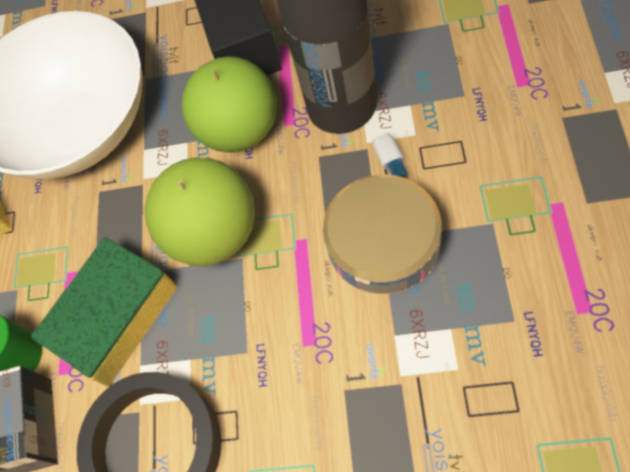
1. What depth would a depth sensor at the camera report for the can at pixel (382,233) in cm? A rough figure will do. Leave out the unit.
49
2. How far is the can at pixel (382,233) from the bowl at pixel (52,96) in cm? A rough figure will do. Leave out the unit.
35
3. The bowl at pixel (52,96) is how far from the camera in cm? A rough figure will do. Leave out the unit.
63
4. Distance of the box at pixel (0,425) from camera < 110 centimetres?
Yes.
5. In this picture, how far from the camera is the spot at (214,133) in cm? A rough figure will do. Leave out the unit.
53
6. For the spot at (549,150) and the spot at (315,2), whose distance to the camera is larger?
spot at (549,150)
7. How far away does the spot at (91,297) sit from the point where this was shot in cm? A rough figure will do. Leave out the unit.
50
